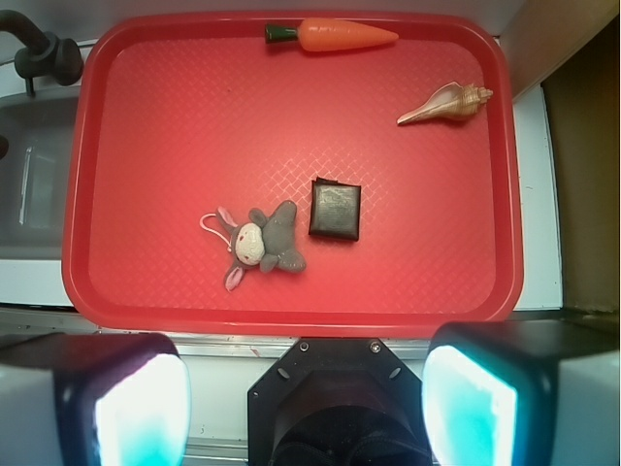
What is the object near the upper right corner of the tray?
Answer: It is a pointed, spiral seashell.
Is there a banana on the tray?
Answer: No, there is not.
Under 20 centimeters from the camera, the black block at (x=335, y=209)?
Answer: No.
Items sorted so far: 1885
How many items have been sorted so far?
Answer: 1885 items
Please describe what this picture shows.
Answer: The picture shows a red tray holding a toy carrot, a spiral seashell, a dark square object and a small grey plush animal, with parts of a gripper visible at the bottom.
